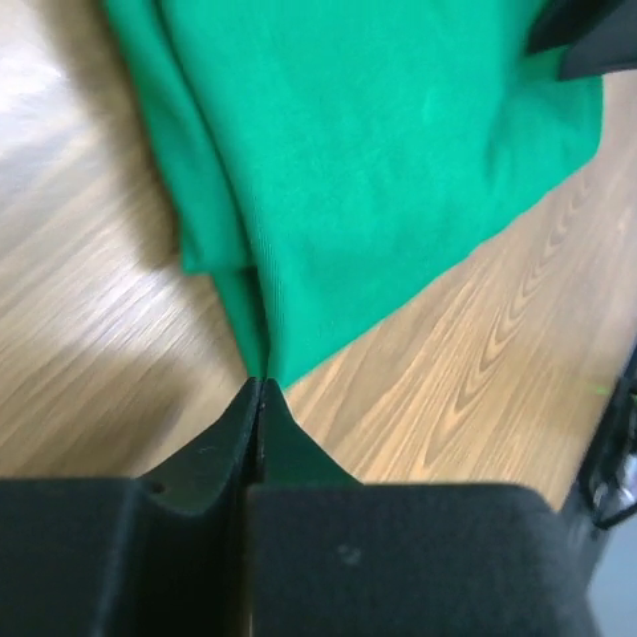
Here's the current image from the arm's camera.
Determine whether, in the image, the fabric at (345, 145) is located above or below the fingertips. above
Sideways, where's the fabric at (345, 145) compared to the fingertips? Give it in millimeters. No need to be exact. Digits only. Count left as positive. -28
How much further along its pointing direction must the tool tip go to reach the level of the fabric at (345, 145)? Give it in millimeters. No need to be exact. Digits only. 81
